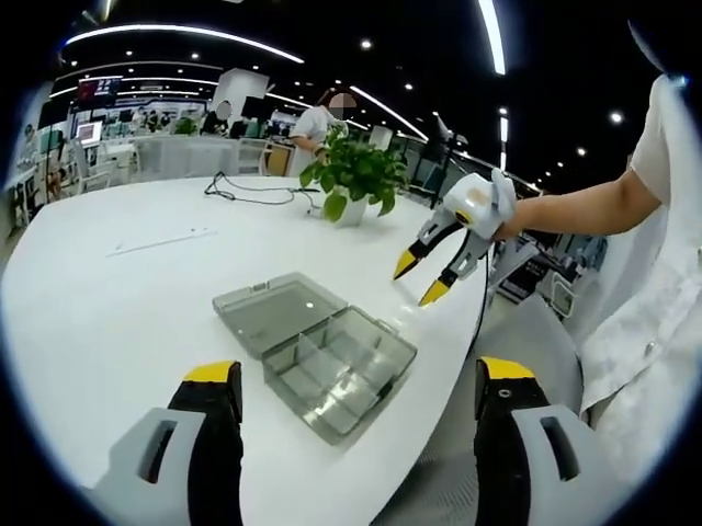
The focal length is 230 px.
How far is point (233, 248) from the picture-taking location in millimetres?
437

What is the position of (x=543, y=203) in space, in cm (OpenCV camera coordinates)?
(28.5, -8.9, 25.8)

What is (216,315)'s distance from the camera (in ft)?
0.906

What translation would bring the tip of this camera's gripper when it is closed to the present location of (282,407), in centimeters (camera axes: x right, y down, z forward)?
(-8.2, 9.5, 8.5)

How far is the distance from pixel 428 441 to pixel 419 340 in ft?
0.598

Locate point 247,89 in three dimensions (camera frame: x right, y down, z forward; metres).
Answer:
(-2.424, -3.845, 3.637)

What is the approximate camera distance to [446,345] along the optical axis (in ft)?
1.215

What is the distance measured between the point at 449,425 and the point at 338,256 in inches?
16.79

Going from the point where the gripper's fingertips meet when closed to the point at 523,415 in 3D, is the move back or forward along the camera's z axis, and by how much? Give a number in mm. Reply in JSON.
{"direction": "back", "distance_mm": 65}

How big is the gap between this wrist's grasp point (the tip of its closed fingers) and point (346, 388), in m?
0.163

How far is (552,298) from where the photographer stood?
5.594 ft

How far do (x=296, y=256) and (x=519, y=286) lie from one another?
114.09 inches

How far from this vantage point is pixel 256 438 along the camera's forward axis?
15.7 centimetres

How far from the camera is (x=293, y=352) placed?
25.1 centimetres

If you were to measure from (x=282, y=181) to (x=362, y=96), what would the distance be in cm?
473.7

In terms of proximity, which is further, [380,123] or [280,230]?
[380,123]

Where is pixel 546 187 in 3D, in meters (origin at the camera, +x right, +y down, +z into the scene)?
(4.581, -1.785, 3.936)

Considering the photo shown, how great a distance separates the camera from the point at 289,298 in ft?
1.082

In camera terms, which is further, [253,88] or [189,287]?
[253,88]

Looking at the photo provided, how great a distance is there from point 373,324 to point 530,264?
112.08 inches

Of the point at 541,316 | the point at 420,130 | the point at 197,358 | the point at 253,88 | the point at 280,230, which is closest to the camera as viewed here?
the point at 197,358

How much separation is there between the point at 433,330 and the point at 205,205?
27.60 inches

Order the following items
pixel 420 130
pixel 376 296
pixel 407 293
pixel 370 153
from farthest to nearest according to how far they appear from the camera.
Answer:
pixel 420 130 > pixel 370 153 > pixel 407 293 > pixel 376 296

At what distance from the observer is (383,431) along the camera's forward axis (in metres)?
0.206

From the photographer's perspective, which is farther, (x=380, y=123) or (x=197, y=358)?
(x=380, y=123)

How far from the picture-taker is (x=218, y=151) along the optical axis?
0.942 metres

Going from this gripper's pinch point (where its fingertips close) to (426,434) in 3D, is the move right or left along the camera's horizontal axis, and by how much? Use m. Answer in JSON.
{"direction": "right", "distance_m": 0.079}
